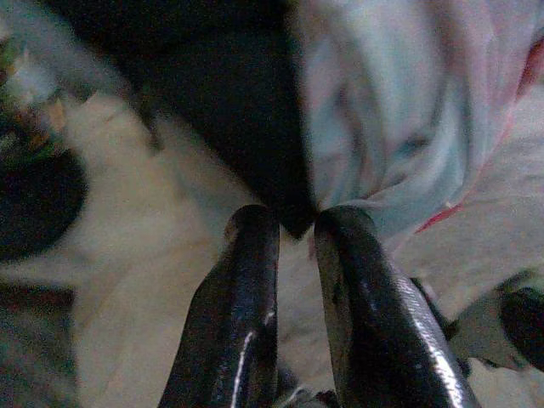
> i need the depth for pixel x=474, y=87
103 millimeters.
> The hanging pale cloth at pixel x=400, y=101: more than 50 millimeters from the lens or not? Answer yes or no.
Yes.
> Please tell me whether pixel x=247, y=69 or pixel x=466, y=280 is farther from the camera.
Pixel x=466, y=280.
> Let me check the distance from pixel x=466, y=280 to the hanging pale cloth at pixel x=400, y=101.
676 millimeters.
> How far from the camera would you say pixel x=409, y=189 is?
100 millimeters.
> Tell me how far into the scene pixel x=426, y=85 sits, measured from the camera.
98 millimeters.
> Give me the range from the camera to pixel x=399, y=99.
96 millimeters.
